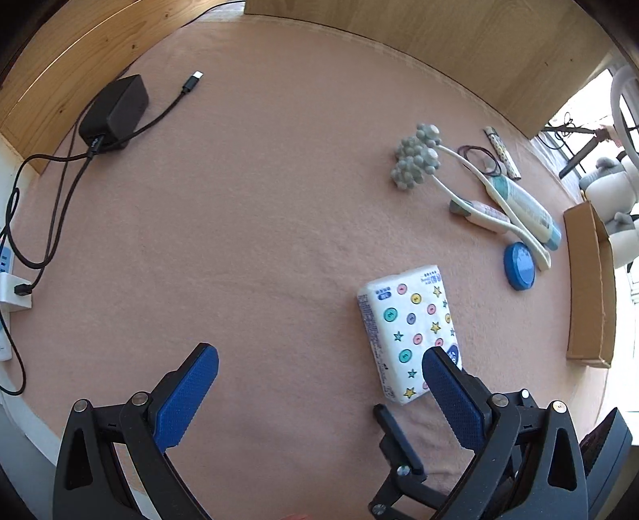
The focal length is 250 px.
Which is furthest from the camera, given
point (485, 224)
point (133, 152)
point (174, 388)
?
point (485, 224)

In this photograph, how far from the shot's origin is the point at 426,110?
9.17 inches

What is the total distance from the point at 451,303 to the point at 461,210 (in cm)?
8.1

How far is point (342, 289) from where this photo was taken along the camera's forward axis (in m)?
0.16

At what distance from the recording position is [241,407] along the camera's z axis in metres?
0.13

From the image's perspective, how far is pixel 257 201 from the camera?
0.16 m

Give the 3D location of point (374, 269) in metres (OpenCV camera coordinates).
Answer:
(0.038, 0.007, 0.168)

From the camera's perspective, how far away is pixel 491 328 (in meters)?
0.18

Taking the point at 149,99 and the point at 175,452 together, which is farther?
the point at 149,99

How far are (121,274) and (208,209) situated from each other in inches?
3.16

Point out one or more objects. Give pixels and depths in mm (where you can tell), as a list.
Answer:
- knobbed grey massager (416,159): 166 mm
- pink tube (486,210): 185 mm
- black charger (116,111)
- cloth (259,240): 157 mm
- blue lid (519,266): 188 mm
- white tube (525,207): 200 mm

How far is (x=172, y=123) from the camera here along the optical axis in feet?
0.54

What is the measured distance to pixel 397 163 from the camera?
0.18m

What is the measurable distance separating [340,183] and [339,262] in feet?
0.20

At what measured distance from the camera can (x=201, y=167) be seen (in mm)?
162

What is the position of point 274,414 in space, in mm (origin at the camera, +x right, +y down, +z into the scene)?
(-28, 97, 132)

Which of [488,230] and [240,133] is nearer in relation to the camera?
[240,133]

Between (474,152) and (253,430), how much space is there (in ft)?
1.14
